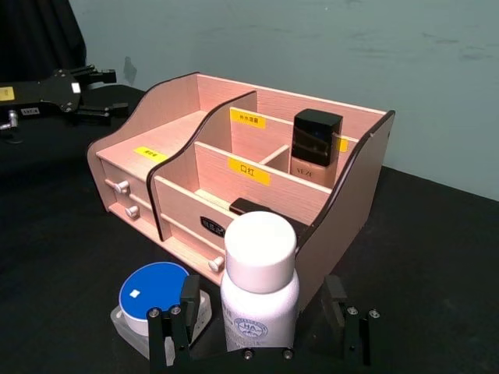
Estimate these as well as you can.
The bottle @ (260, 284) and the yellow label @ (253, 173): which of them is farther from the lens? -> yellow label
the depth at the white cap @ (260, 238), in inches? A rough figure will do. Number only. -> 6
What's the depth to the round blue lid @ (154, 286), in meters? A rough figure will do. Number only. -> 0.24
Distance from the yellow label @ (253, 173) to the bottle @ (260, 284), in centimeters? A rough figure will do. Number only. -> 16
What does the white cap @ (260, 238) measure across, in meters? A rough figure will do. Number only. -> 0.03
